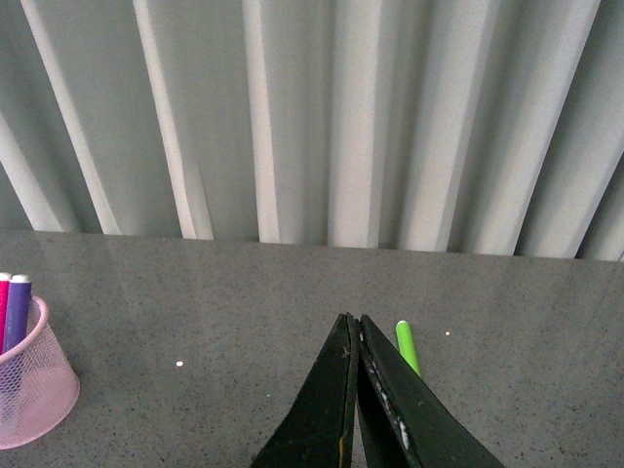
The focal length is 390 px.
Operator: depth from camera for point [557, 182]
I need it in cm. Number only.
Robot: 52.2
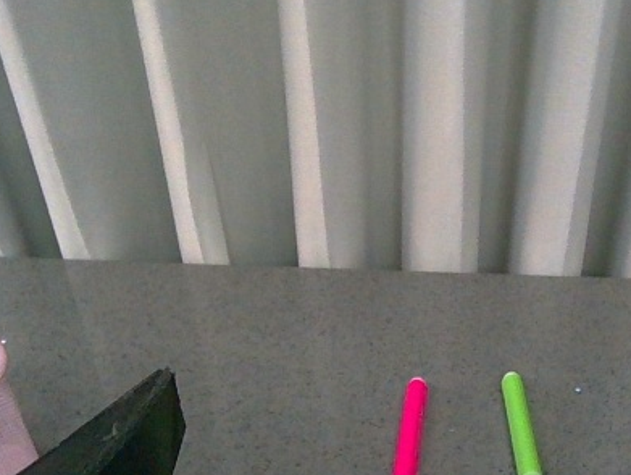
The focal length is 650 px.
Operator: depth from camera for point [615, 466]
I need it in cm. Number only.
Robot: 40.3
